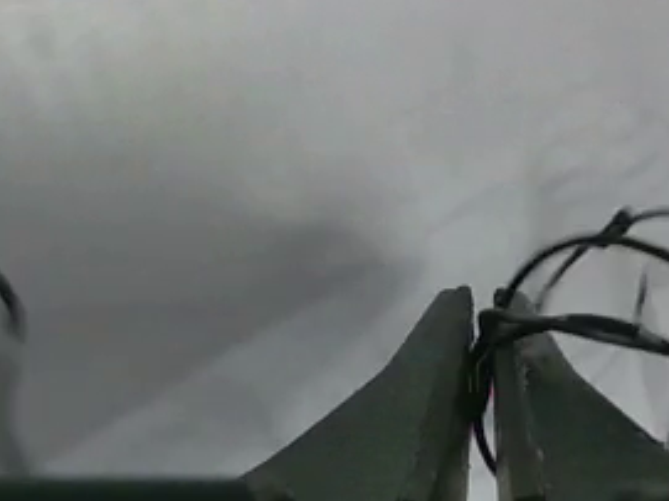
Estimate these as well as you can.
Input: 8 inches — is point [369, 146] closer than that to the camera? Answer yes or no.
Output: yes
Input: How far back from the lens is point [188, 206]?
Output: 5.5 inches
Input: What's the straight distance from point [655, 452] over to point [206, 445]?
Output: 3.2 inches
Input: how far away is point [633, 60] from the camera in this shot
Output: 7.0 inches
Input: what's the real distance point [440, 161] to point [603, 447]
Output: 3.2 inches
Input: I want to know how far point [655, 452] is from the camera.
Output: 3.3 inches
